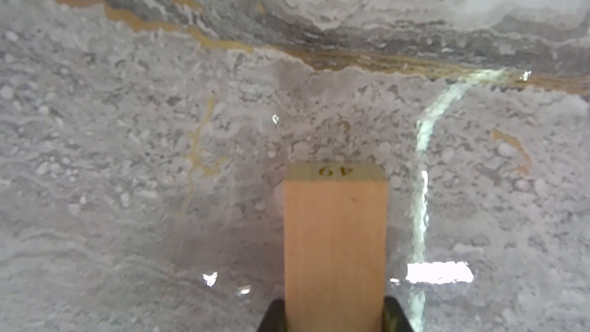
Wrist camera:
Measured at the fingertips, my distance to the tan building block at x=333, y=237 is 1.1 in.
